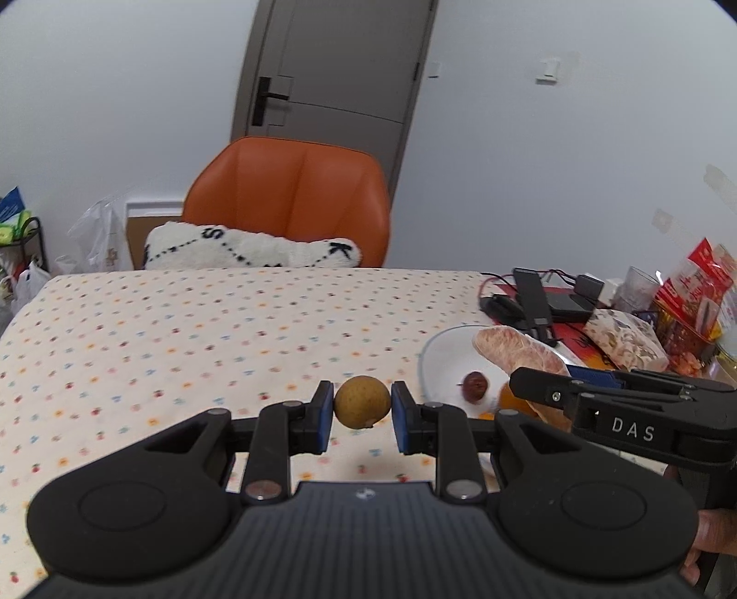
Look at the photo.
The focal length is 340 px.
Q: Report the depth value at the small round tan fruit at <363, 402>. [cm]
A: 14.5
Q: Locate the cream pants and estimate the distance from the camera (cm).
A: Can't see any cream pants
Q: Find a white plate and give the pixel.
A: <442, 364>
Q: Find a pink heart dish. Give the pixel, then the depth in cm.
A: Not in view
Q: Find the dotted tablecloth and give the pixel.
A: <184, 332>
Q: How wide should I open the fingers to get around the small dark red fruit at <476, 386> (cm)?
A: 2.7
